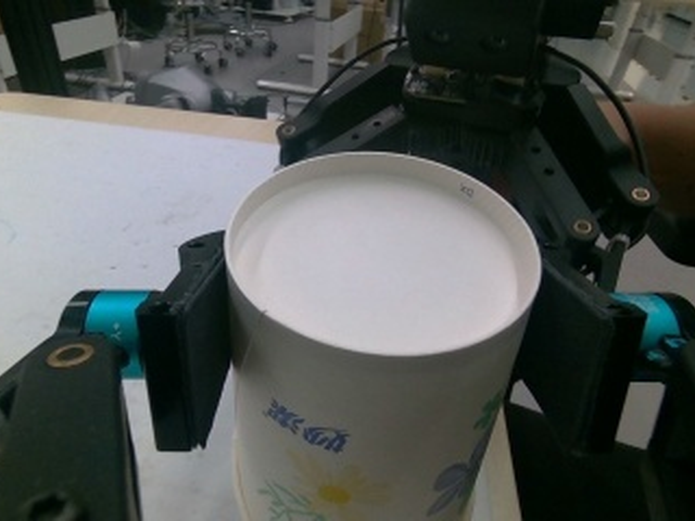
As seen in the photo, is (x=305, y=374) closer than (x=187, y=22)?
Yes

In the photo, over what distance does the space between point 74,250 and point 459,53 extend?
268 mm

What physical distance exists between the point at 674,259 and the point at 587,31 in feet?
0.712

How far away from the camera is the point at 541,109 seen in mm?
174

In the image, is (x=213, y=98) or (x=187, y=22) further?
(x=187, y=22)

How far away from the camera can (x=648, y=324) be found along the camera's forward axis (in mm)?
82

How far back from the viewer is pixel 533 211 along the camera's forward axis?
0.153 metres

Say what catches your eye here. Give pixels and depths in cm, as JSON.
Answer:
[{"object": "cup", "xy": [376, 326], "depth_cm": 7.9}]

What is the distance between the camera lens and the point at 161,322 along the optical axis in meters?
0.073

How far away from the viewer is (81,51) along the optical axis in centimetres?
212.5

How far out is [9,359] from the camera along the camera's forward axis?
22.6cm

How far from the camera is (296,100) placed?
7.964 ft

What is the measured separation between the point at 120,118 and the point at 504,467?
1.726 ft

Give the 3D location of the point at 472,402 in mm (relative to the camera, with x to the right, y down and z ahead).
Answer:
(22, 25, 84)

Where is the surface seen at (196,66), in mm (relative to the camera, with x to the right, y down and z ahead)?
(-937, -1204, 2869)

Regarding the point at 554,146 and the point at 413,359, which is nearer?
the point at 413,359

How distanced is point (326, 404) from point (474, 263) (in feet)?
0.127

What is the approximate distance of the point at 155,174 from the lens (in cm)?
39.7
